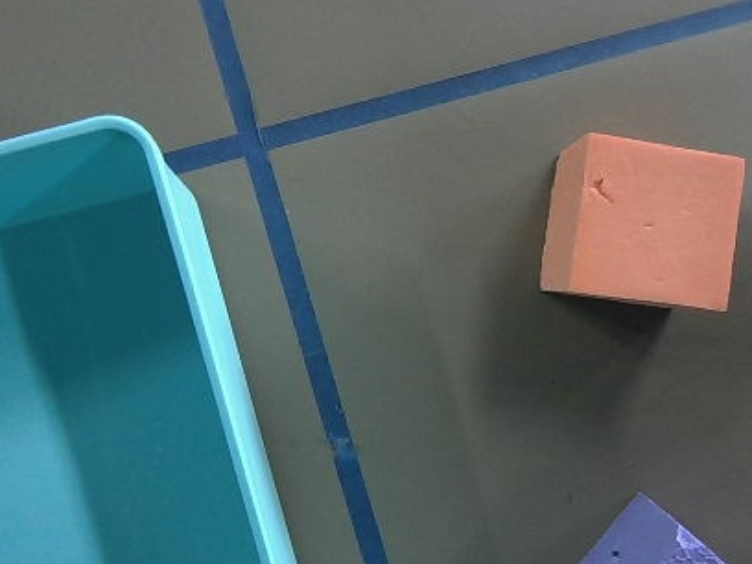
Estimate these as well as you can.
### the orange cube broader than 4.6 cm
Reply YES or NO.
YES.

